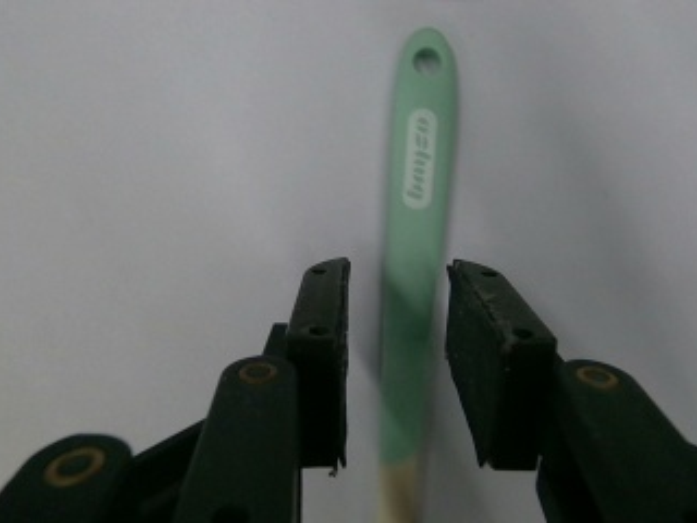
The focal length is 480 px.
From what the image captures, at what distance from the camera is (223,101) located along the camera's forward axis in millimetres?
128

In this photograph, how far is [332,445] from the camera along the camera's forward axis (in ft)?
0.247

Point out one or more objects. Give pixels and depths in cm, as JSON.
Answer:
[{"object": "spatula", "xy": [412, 251], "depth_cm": 12.6}]

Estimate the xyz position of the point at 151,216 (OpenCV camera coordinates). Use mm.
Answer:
(-54, -12, 129)

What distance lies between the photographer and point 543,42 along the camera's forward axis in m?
0.126

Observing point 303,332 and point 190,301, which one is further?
point 190,301

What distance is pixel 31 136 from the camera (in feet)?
0.426

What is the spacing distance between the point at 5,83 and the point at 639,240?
0.178m

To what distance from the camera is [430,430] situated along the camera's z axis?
0.129 meters

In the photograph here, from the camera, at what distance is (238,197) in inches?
5.05

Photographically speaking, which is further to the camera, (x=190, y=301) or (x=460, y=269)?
(x=190, y=301)

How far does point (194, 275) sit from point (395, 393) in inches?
2.47

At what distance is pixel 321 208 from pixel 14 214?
0.278 feet

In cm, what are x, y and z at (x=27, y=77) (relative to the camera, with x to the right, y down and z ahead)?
(-8.8, -5.1, 13.0)

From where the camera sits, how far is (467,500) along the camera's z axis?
129mm

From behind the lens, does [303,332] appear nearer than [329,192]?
Yes

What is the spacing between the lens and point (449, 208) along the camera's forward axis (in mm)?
127

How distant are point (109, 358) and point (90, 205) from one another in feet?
0.138
